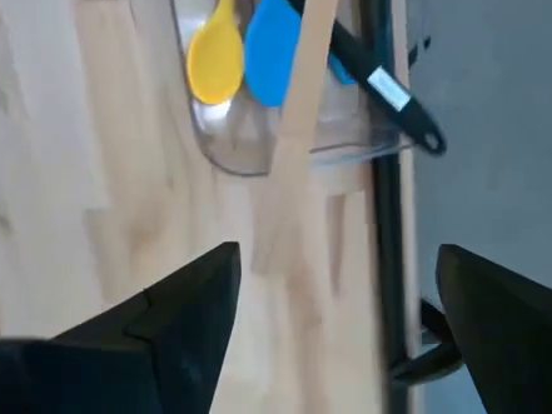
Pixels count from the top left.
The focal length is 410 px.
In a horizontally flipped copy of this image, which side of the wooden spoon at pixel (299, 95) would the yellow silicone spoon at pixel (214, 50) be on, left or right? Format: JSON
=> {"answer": "right"}
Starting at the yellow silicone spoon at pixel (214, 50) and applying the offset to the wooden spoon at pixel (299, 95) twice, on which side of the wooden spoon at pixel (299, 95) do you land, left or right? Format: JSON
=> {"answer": "right"}
